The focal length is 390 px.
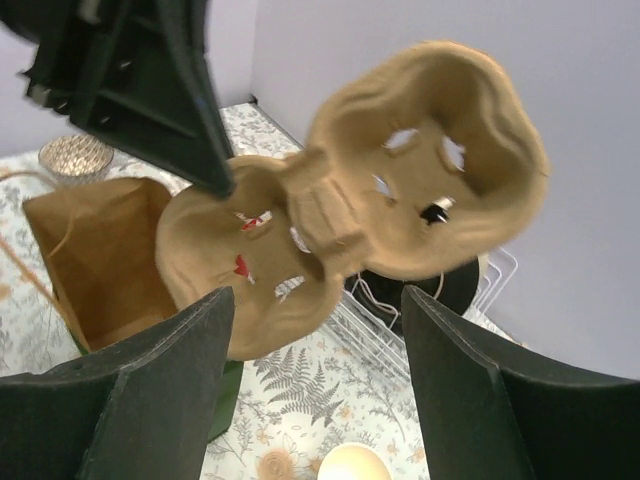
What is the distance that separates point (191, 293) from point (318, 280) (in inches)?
2.95

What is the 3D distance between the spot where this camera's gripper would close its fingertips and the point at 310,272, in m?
0.087

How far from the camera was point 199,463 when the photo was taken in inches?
4.36

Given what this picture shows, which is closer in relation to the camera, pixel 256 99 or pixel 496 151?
pixel 496 151

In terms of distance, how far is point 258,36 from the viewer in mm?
960

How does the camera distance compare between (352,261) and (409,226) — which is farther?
(409,226)

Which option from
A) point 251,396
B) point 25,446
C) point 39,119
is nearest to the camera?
point 25,446

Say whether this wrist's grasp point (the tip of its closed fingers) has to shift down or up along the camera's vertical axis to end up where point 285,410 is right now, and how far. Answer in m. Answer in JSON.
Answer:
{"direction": "down", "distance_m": 0.212}

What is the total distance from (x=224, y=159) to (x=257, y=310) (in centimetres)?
9.3

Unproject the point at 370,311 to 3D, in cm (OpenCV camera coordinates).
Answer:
(8.0, 10.7, 62.7)

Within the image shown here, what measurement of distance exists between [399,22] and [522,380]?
29.43 inches

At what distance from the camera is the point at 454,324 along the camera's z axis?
0.337 ft

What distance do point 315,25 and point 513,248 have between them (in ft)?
1.958

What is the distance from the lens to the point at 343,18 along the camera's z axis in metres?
0.759

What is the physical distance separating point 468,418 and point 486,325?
71.6 cm

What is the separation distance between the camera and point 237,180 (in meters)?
0.219

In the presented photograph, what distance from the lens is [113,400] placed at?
0.213 ft

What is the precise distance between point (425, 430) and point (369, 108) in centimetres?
14.8

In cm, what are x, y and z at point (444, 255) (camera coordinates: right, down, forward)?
(6.1, 0.5, 19.3)

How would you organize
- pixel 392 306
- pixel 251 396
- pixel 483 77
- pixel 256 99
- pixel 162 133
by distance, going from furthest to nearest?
1. pixel 256 99
2. pixel 392 306
3. pixel 251 396
4. pixel 162 133
5. pixel 483 77

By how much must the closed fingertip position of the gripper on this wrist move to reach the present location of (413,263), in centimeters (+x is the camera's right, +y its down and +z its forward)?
(4.8, -1.0, 4.9)

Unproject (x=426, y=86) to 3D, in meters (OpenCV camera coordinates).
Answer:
(0.054, -0.080, 0.198)

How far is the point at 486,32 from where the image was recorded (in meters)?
0.583

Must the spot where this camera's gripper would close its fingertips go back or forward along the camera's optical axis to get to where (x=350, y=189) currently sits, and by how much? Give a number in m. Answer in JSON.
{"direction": "forward", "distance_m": 0.062}

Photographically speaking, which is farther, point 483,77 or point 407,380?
point 407,380

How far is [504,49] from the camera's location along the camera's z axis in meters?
0.575

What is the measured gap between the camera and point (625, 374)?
0.618 metres
